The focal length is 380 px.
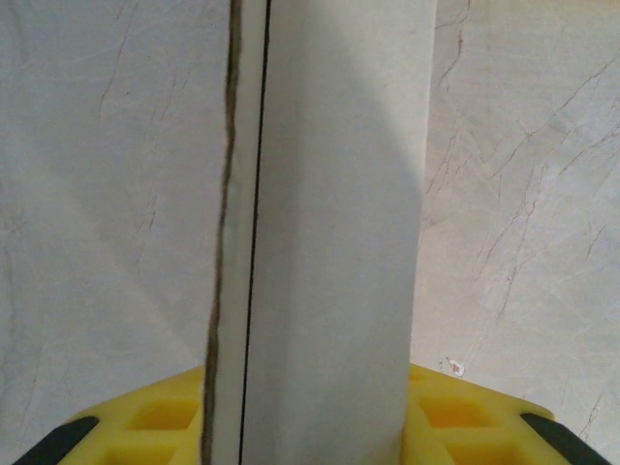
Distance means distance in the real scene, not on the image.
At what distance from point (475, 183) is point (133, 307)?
180 millimetres

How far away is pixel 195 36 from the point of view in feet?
0.62

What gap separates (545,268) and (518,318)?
2.8cm

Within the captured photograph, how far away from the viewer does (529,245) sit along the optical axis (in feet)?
0.61

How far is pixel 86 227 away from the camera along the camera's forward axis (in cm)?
18.9

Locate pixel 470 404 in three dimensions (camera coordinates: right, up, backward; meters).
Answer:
(0.030, -0.031, -0.069)

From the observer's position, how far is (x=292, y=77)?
61 millimetres

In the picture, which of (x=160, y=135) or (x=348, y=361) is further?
(x=160, y=135)

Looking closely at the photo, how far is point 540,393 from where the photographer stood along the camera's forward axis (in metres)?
0.19

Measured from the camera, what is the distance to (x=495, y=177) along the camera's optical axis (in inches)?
7.32

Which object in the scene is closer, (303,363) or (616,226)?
(303,363)

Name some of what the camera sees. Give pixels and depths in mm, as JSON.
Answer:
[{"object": "paper box", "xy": [329, 213], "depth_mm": 61}]

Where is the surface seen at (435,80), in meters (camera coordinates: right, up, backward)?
(0.064, 0.075, -0.186)

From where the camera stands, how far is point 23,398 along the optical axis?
0.624 ft

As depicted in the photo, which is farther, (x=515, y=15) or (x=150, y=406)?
(x=515, y=15)

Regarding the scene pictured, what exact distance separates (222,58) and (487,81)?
0.432 feet

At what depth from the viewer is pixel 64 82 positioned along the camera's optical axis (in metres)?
0.19

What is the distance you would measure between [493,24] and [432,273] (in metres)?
0.13
